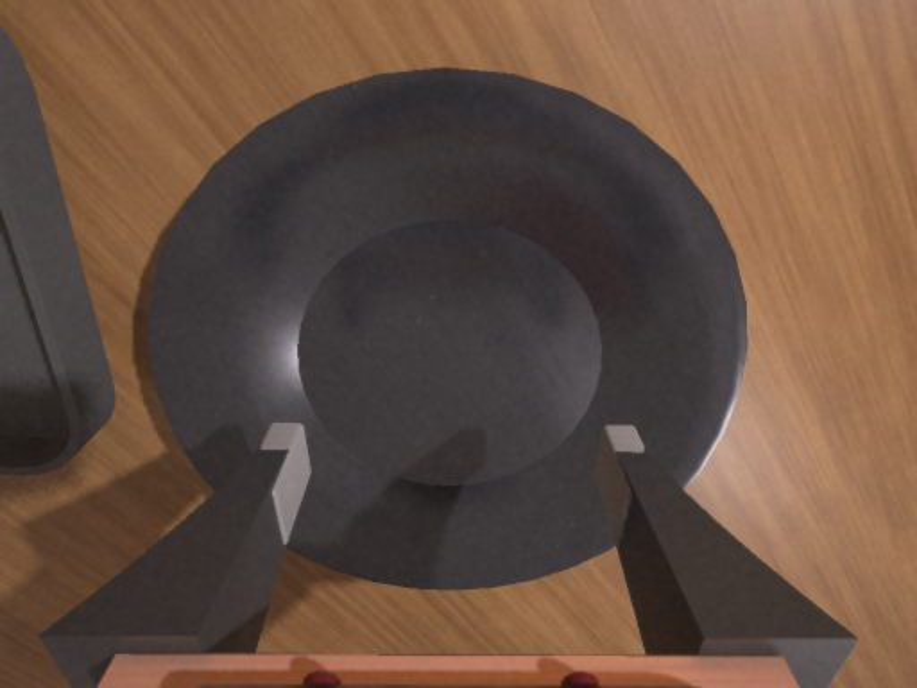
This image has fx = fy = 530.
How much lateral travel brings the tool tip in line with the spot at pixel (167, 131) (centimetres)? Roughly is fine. left by 7 cm
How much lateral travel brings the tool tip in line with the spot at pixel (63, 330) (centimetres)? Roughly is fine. left by 11 cm
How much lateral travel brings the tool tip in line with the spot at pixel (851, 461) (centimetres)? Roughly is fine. right by 14 cm
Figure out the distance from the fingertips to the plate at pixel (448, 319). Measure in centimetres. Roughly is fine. 4 cm
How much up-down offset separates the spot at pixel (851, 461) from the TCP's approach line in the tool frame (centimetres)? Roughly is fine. down by 4 cm
